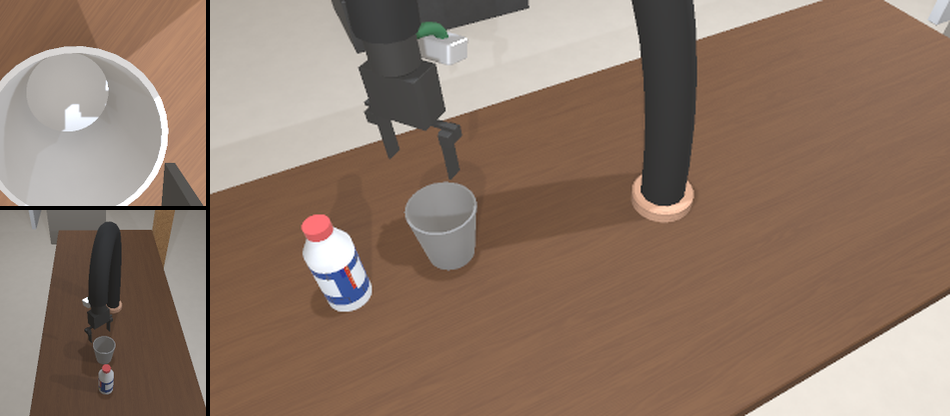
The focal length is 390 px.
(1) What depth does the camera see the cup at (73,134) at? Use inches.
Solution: 10.6 in
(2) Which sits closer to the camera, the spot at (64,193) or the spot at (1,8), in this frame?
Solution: the spot at (64,193)
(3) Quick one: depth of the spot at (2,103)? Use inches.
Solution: 7.7 in
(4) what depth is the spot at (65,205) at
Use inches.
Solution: 7.9 in
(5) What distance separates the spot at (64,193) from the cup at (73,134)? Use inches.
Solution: 2.6 in
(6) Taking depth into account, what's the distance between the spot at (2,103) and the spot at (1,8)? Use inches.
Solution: 3.2 in
